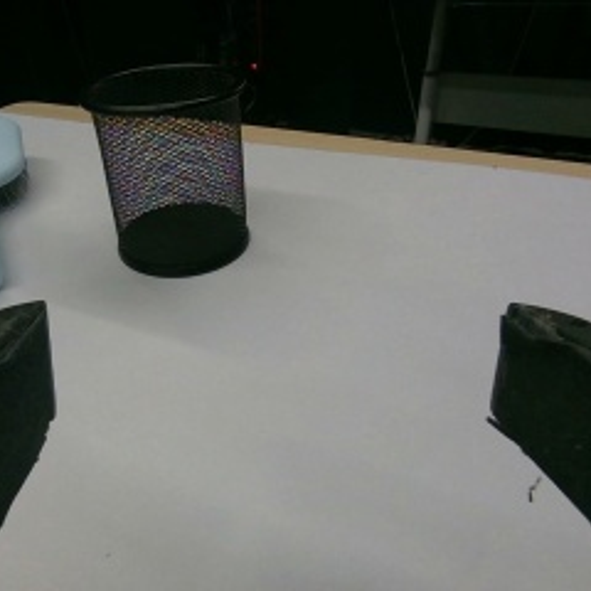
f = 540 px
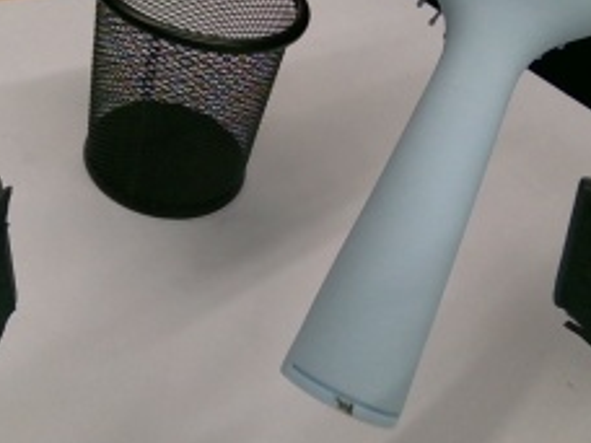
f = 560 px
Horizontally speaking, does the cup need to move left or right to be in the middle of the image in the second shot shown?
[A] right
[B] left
[A]
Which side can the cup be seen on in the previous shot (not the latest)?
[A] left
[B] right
[A]
